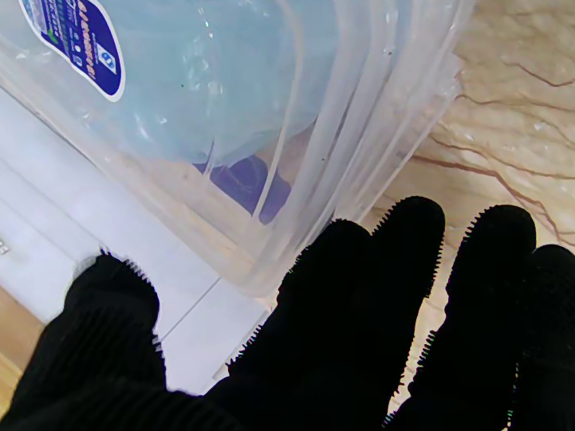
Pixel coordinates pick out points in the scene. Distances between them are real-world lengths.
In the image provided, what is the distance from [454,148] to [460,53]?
3.8 cm

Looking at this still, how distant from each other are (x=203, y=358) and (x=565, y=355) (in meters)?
0.298

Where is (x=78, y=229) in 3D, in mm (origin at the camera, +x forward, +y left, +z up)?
(376, 179, -12)

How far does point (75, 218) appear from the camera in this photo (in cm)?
38.0

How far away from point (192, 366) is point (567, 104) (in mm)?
304

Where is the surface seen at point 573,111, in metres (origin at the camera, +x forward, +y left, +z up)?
(0.144, -0.095, 0.035)

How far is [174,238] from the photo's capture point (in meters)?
0.392

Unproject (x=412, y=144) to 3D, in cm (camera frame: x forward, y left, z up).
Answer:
(18.7, -5.4, 3.0)

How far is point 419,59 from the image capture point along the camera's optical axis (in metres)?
0.155

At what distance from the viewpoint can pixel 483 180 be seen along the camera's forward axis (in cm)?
17.8

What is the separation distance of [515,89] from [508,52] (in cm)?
1.3

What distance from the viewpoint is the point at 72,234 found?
37.3 centimetres

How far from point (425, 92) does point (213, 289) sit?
0.267 metres

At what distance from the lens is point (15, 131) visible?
15.91 inches

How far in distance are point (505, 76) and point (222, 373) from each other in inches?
11.47

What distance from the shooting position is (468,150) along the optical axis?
17.4 centimetres

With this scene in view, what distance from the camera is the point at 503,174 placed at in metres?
0.172

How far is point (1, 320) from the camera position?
1.060ft
